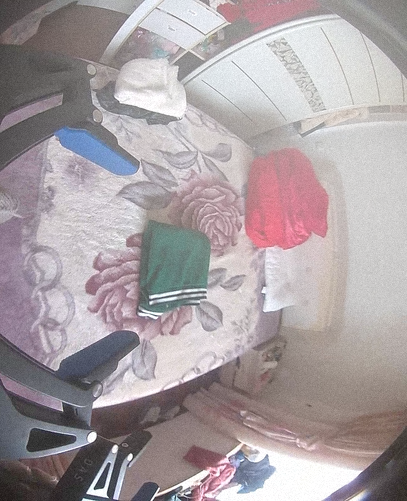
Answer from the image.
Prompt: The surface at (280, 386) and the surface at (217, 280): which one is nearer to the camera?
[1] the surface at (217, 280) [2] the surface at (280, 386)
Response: 1

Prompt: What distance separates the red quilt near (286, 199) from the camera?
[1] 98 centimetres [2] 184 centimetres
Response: 1

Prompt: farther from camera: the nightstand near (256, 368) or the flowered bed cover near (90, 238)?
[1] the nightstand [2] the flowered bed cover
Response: 1

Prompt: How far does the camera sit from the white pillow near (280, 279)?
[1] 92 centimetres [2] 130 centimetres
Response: 2

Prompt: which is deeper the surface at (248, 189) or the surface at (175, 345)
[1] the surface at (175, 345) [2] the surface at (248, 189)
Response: 2

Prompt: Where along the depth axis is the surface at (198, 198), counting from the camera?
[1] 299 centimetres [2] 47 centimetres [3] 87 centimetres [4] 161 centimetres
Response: 3

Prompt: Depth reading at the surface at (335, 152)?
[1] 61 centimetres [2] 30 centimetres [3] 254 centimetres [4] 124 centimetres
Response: 4

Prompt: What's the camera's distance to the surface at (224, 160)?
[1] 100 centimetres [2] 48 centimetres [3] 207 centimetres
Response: 1

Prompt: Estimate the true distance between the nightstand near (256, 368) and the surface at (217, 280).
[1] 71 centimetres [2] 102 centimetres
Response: 2

